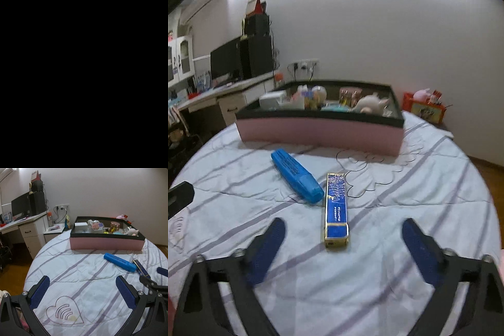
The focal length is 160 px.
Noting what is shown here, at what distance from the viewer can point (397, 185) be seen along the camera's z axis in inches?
6.79

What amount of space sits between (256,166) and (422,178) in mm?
219

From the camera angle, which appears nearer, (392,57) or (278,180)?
(278,180)

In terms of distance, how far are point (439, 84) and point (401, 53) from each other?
0.411 meters

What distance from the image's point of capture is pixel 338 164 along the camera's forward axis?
0.661 ft

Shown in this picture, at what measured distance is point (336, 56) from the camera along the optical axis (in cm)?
105.6

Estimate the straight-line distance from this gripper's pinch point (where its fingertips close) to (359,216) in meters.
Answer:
0.024

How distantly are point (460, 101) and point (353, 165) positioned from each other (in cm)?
149.8

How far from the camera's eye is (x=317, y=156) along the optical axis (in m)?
0.215

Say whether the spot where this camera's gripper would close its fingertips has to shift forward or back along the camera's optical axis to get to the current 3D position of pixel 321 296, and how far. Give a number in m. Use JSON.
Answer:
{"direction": "back", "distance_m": 0.038}

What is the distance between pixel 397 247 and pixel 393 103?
248 millimetres

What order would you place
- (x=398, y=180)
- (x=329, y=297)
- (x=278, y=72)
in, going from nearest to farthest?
1. (x=329, y=297)
2. (x=398, y=180)
3. (x=278, y=72)

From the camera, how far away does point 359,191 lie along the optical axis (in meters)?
0.169

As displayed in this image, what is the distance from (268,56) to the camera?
3.290ft

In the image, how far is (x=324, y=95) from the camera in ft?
1.133

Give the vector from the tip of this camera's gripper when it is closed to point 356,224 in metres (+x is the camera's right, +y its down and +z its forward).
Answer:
(0.012, 0.007, 0.011)

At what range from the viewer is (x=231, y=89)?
81.0 centimetres

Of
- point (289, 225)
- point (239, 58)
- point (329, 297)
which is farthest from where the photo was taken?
point (239, 58)

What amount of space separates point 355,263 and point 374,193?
0.255 ft

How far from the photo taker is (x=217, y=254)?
4.10 inches

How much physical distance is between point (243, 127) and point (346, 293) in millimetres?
280

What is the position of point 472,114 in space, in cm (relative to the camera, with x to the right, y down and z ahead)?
(129.3, -54.4, 104.0)

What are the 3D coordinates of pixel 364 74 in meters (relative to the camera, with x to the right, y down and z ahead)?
(0.220, -0.760, 1.121)

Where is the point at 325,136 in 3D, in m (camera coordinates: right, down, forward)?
(-0.015, -0.045, 0.223)

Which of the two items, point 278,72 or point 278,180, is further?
point 278,72

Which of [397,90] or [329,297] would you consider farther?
[397,90]

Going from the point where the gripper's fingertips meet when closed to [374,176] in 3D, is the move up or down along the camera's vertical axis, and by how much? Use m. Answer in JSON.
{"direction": "up", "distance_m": 0.034}
